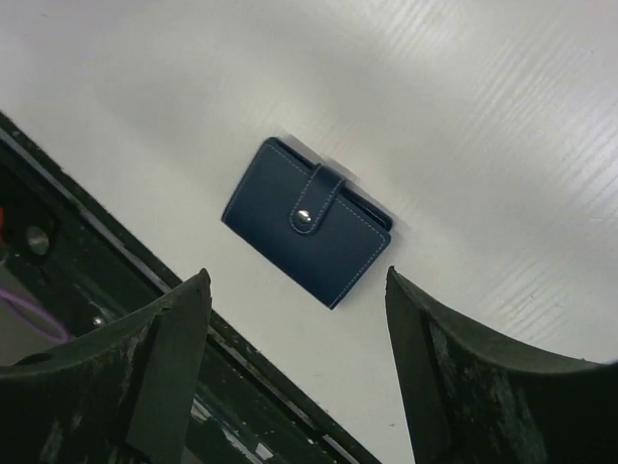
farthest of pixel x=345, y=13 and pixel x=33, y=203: Pixel x=33, y=203.
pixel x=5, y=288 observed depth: 18 inches.
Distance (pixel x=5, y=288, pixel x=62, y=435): 20 inches.
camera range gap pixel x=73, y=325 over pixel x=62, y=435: 14 inches.
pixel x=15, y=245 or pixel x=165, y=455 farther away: Pixel x=15, y=245.
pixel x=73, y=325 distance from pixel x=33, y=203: 5 inches.
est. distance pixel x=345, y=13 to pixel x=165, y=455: 9 inches.
